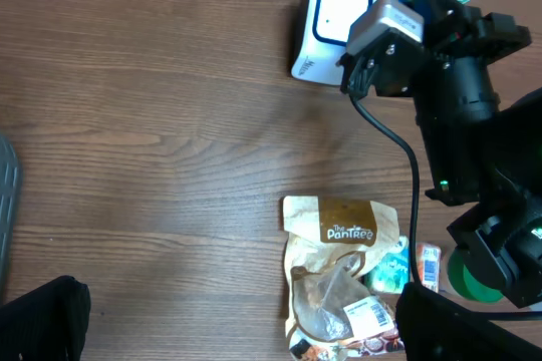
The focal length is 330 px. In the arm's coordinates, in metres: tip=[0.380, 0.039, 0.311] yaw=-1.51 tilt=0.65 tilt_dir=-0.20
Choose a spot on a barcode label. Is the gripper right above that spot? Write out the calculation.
Barcode label: pixel (368, 317)
Spot straight below the gripper: (187, 251)
Gap right in the image ≈ 0.204 m
Gap up in the image ≈ -0.071 m
Image right, in the arm's axes = (cos(yaw), sin(yaw)) = (cos(-1.51), sin(-1.51)) = (0.061, -0.998)
Image up, in the arm's axes = (-sin(yaw), cos(yaw)) = (0.998, 0.061)
Move = gap right * image right + gap up * image up = 0.204 * (0.061, -0.998) + (-0.071) * (0.998, 0.061) = (-0.058, -0.208) m
New position = tip + move = (0.380, 0.039) + (-0.058, -0.208) = (0.322, -0.169) m
Length of the move = sqrt((-0.058)^2 + (-0.208)^2) = 0.216 m
Lined up (within 0.02 m)? 0.216 >= 0.02, so no
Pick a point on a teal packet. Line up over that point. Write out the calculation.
Teal packet: pixel (388, 273)
Spot straight below the gripper: (187, 251)
Gap right in the image ≈ 0.257 m
Gap up in the image ≈ -0.026 m
Image right, in the arm's axes = (cos(yaw), sin(yaw)) = (cos(-1.51), sin(-1.51)) = (0.061, -0.998)
Image up, in the arm's axes = (-sin(yaw), cos(yaw)) = (0.998, 0.061)
Move = gap right * image right + gap up * image up = 0.257 * (0.061, -0.998) + (-0.026) * (0.998, 0.061) = (-0.010, -0.258) m
New position = tip + move = (0.380, 0.039) + (-0.010, -0.258) = (0.370, -0.219) m
Length of the move = sqrt((-0.010)^2 + (-0.258)^2) = 0.258 m
Lined up to begin with (within 0.02 m)? 0.258 >= 0.02, so no
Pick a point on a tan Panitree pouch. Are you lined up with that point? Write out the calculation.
Tan Panitree pouch: pixel (343, 230)
Spot straight below the gripper: (187, 251)
Gap right in the image ≈ 0.186 m
Gap up in the image ≈ 0.028 m
Image right, in the arm's axes = (cos(yaw), sin(yaw)) = (cos(-1.51), sin(-1.51)) = (0.061, -0.998)
Image up, in the arm's axes = (-sin(yaw), cos(yaw)) = (0.998, 0.061)
Move = gap right * image right + gap up * image up = 0.186 * (0.061, -0.998) + 0.028 * (0.998, 0.061) = (0.039, -0.184) m
New position = tip + move = (0.380, 0.039) + (0.039, -0.184) = (0.419, -0.145) m
Length of the move = sqrt(0.039^2 + (-0.184)^2) = 0.188 m
Lined up (within 0.02 m)? 0.188 >= 0.02, so no
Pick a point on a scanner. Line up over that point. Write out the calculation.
Scanner: pixel (320, 42)
Spot straight below the gripper: (187, 251)
Gap right in the image ≈ 0.152 m
Gap up in the image ≈ 0.261 m
Image right, in the arm's axes = (cos(yaw), sin(yaw)) = (cos(-1.51), sin(-1.51)) = (0.061, -0.998)
Image up, in the arm's axes = (-sin(yaw), cos(yaw)) = (0.998, 0.061)
Move = gap right * image right + gap up * image up = 0.152 * (0.061, -0.998) + 0.261 * (0.998, 0.061) = (0.270, -0.136) m
New position = tip + move = (0.380, 0.039) + (0.270, -0.136) = (0.650, -0.097) m
Length of the move = sqrt(0.270^2 + (-0.136)^2) = 0.302 m
Lined up to begin with (within 0.02 m)? 0.302 >= 0.02, so no
